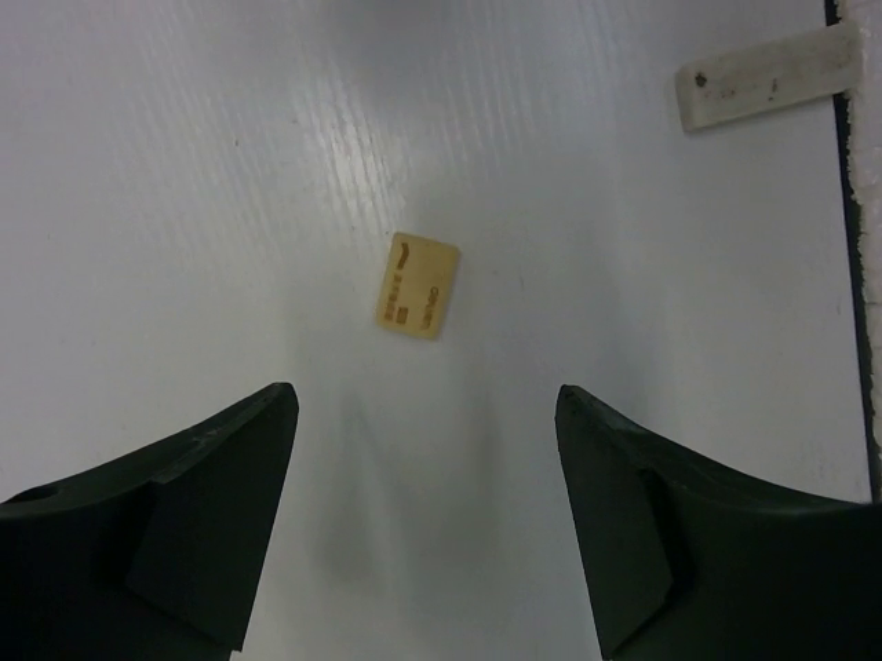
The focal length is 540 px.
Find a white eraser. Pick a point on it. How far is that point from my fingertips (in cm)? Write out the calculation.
Where the fingertips would meet: at (423, 397), depth ≈ 14.9 cm
White eraser: at (804, 68), depth ≈ 16.8 cm
Forward = object depth - fingertip depth = 16.8 - 14.9 = 1.9 cm
Right of the fingertips ≈ 12.0 cm
Down from the fingertips ≈ -10.2 cm
Straight-line distance = √(forward² + right² + down²) = √(1.9² + 12.0² + (-10.2)²) = 15.9 cm
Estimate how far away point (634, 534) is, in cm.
9.1
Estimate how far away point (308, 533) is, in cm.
20.7
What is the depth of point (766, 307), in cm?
19.2
